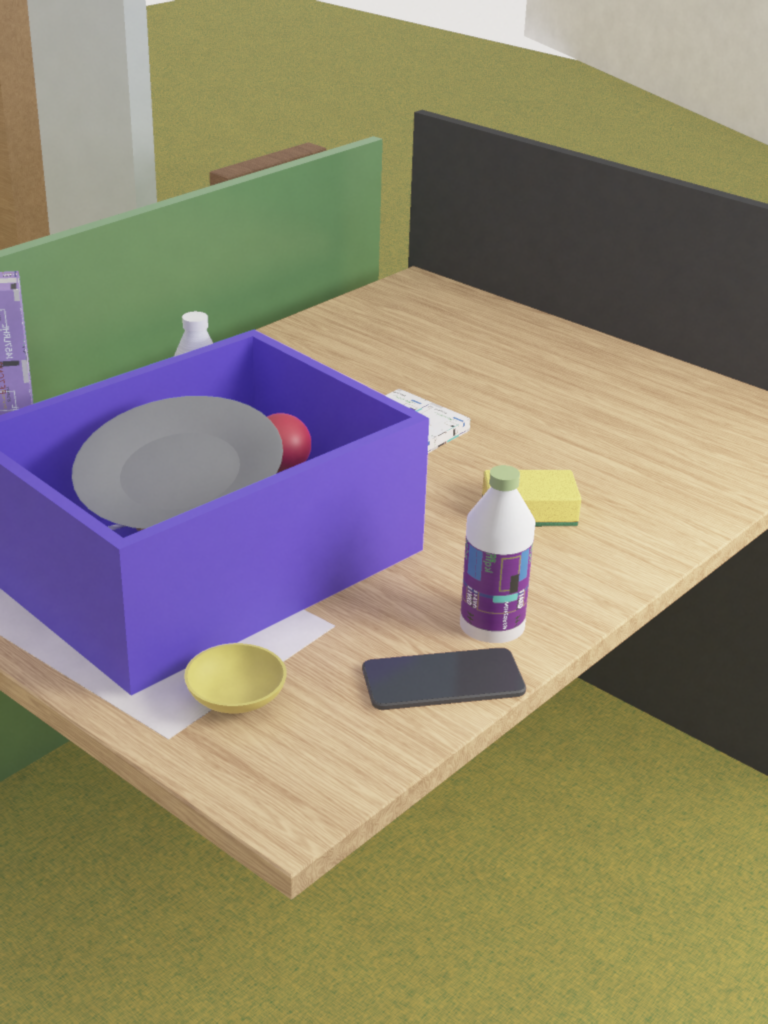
> If you measured straight from the phone at (442, 678) to the plate at (174, 458) with a ruler, what would you get, in m? No need to be exact. Return JSON.
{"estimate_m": 0.4}
> What's the distance to the plate at (174, 458) from the camera position, in m? No need to be exact. Return JSON.
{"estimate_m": 1.5}
> Need the closer of the bowl at (235, 677) and the spot at (528, 285) to the camera. Return JSON.
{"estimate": "bowl at (235, 677)"}
> How far off is the phone at (442, 678) from whoever took this picture, in m? No need to be exact. Return JSON.
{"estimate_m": 1.4}
> Estimate the distance from the camera to the spot at (145, 661). Use m. No need to be exact. Return JSON.
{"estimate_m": 1.4}
> How far away does the spot at (577, 234) sit from the point where this was shot, in m? No need to be exact. Return JSON.
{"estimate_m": 2.1}
